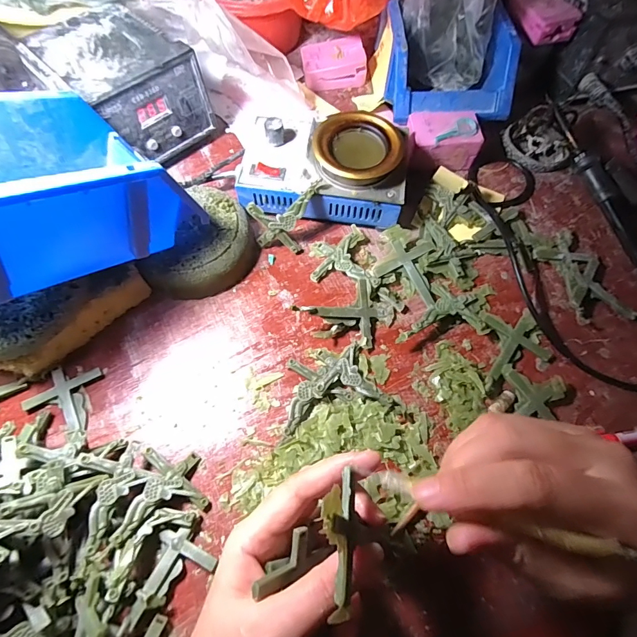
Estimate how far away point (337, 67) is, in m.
0.443
